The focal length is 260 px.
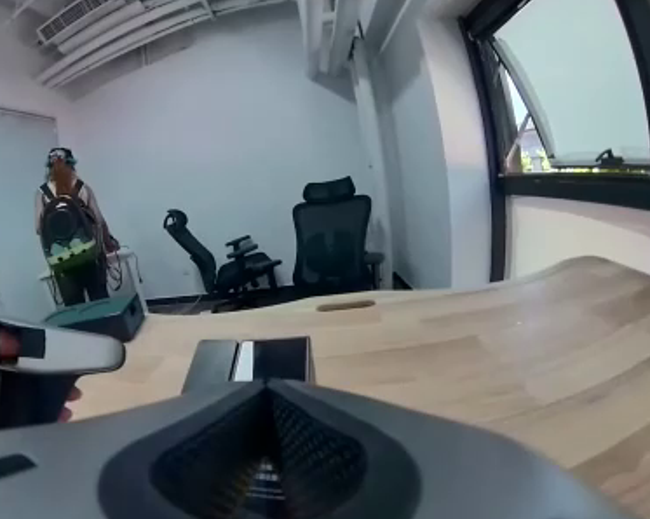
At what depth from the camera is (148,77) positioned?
1846 mm

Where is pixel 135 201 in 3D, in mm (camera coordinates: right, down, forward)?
(-1854, -586, 2121)

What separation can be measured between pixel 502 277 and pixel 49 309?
3.480 meters

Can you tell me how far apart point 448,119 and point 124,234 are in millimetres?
2876

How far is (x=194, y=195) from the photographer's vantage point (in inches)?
85.44

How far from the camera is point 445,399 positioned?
266mm

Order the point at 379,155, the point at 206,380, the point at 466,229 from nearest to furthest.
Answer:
the point at 206,380, the point at 466,229, the point at 379,155

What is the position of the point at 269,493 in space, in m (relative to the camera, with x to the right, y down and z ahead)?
(-0.030, 0.161, 0.143)

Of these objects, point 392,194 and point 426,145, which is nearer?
point 426,145

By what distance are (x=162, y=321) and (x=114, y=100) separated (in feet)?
9.192

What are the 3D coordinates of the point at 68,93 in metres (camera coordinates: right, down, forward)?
(-2.742, -1.903, 1.727)

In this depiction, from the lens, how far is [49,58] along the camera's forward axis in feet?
4.436

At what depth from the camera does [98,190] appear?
6.710 feet

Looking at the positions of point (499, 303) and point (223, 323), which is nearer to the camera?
point (499, 303)

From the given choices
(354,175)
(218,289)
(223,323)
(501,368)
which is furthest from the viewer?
(354,175)

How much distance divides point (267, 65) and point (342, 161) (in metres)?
1.090

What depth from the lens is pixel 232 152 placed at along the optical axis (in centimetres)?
211.0

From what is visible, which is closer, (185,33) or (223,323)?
(223,323)

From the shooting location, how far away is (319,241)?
5.253 ft

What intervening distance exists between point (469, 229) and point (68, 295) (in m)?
2.306

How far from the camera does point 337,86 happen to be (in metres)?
2.042

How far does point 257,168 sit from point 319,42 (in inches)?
44.05

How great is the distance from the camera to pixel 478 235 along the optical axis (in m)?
1.312
